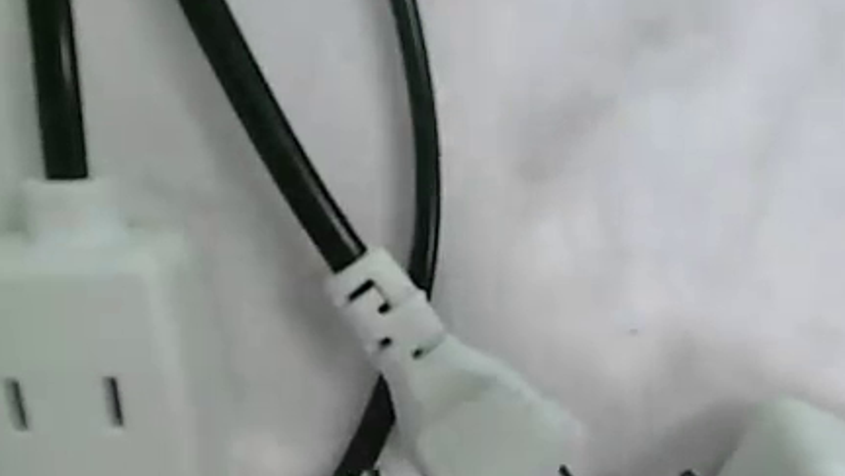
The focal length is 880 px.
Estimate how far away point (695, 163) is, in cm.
12.2
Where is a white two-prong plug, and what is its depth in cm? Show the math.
Position in the image: (480, 431)
Opposite edges: (413, 460), (506, 367)
Apparent size = sqrt((506 - 413)^2 + (460 - 367)^2) = 132 px
True size: about 1.8 cm
Distance from the camera = focal length * true size / apparent size = 880 * 1.8 / 132 = 12.0 cm
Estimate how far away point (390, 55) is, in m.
0.119
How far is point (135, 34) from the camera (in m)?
0.117
